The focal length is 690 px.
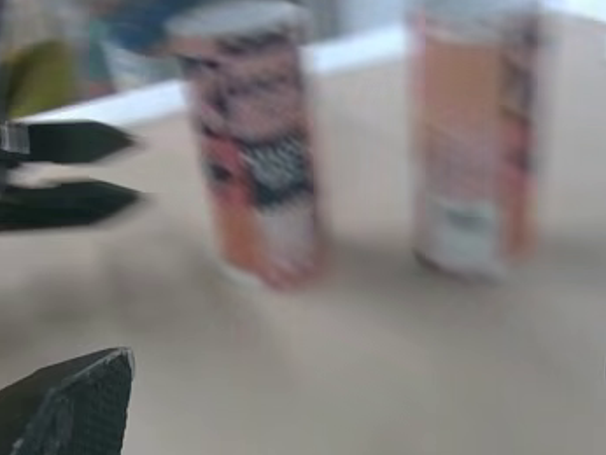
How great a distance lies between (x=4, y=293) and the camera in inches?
16.05

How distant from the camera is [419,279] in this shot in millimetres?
373

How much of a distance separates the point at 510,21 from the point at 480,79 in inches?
1.12

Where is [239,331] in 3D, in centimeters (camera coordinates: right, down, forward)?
(-3.3, 5.4, 35.1)

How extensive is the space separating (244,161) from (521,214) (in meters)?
0.152

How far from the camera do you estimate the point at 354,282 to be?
37.6 cm

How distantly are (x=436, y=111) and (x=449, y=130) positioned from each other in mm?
12

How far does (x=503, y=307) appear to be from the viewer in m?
0.344

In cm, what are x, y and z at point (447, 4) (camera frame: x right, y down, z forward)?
(7.0, -10.6, 33.9)

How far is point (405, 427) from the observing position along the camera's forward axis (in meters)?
0.280

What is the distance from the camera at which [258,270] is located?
391 mm

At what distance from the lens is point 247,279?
391 millimetres

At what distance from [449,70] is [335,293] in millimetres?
127

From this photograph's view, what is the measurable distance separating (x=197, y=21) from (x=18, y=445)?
31.2cm

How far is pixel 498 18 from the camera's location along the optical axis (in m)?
0.320

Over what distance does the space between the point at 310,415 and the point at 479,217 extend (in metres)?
0.148

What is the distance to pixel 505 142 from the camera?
34.8cm

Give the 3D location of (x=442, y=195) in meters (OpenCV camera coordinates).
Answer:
(0.075, -0.017, 0.371)
